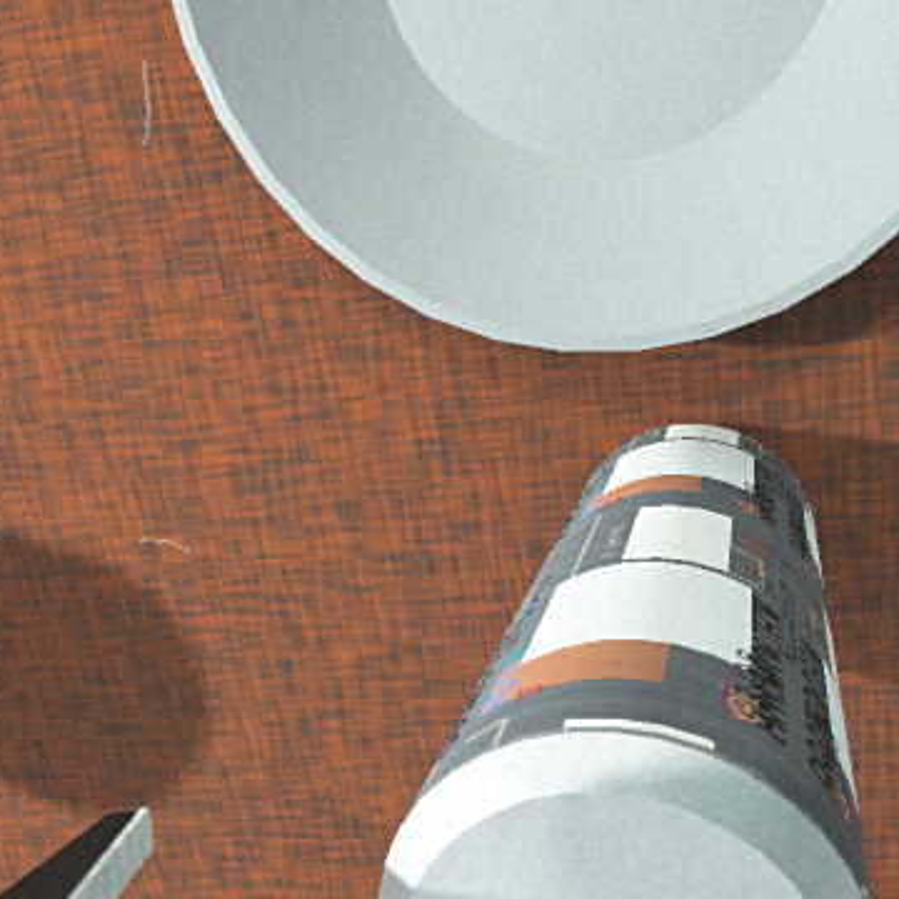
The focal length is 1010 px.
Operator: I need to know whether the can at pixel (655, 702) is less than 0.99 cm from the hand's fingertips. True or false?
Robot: false
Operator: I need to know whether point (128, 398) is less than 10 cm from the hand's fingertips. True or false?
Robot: false
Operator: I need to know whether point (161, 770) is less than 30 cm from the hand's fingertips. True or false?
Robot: true
